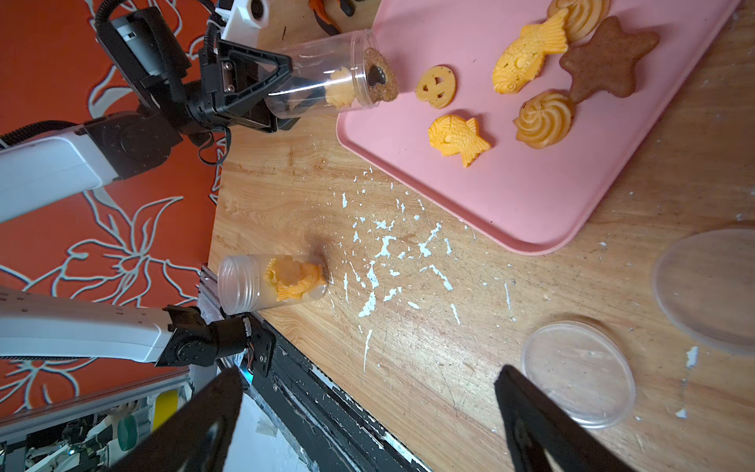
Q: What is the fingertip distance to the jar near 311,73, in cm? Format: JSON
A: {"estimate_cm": 29.1}
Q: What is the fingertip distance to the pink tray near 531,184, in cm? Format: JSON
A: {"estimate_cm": 20.4}
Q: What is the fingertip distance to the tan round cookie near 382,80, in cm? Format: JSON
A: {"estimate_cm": 28.2}
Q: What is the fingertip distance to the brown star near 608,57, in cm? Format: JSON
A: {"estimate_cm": 24.5}
